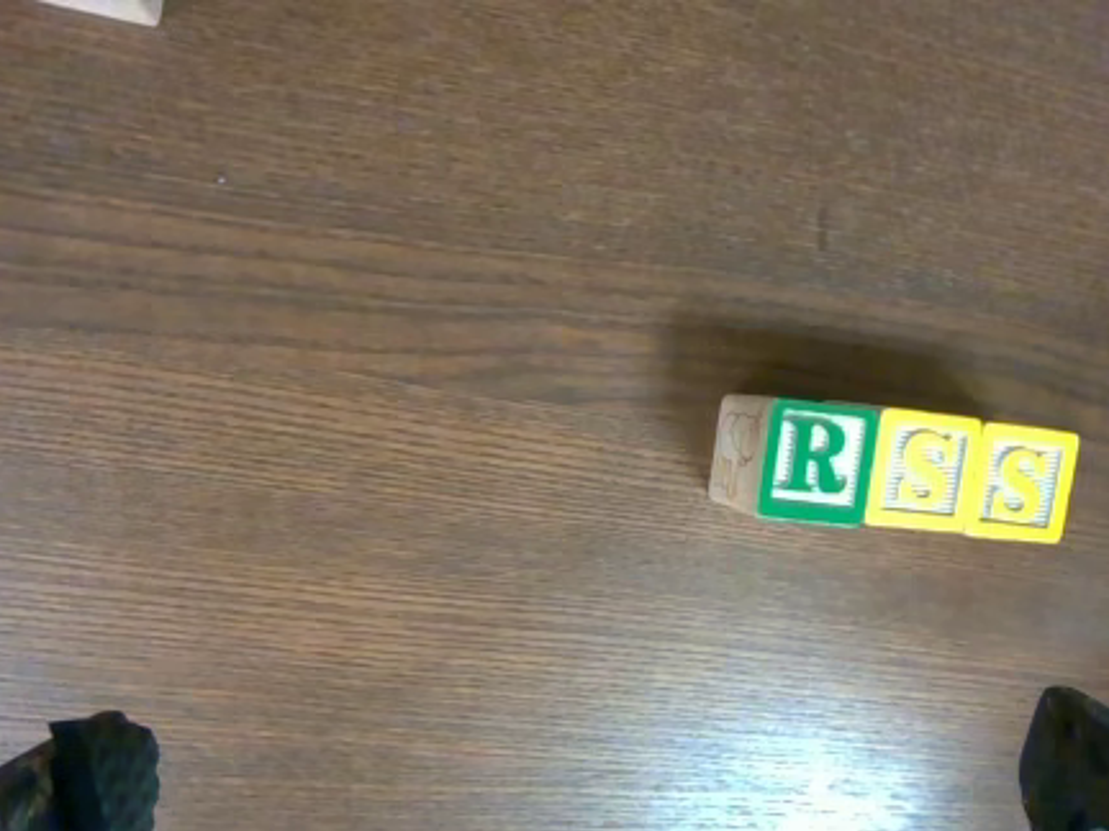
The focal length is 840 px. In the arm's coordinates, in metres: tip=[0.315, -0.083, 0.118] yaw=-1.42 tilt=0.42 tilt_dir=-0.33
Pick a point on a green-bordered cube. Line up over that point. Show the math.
Green-bordered cube: pixel (794, 444)
Spot straight below the gripper: (461, 545)
Offset right in the image: about 0.078 m
Offset up in the image: about 0.029 m
Image right, in the arm's axes = (cos(yaw), sin(yaw)) = (cos(-1.42), sin(-1.42)) = (0.150, -0.989)
Image up, in the arm's axes = (-sin(yaw), cos(yaw)) = (0.989, 0.150)
Move = offset right * image right + offset up * image up = 0.078 * (0.150, -0.989) + 0.029 * (0.989, 0.150) = (0.040, -0.073) m
Target = tip + move = (0.315, -0.083) + (0.040, -0.073) = (0.355, -0.156) m
Distance to move = sqrt(0.040^2 + (-0.073)^2) = 0.083 m
Lined up to begin with (within 0.02 m)? 0.083 >= 0.02, so no
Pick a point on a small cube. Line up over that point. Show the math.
Small cube: pixel (1020, 475)
Spot straight below the gripper: (461, 545)
Offset right in the image: about 0.145 m
Offset up in the image: about 0.020 m
Image right, in the arm's axes = (cos(yaw), sin(yaw)) = (cos(-1.42), sin(-1.42)) = (0.150, -0.989)
Image up, in the arm's axes = (-sin(yaw), cos(yaw)) = (0.989, 0.150)
Move = offset right * image right + offset up * image up = 0.145 * (0.150, -0.989) + 0.020 * (0.989, 0.150) = (0.042, -0.140) m
Target = tip + move = (0.315, -0.083) + (0.042, -0.140) = (0.357, -0.223) m
Distance to move = sqrt(0.042^2 + (-0.140)^2) = 0.146 m
Lined up to begin with (within 0.02 m)? 0.146 >= 0.02, so no
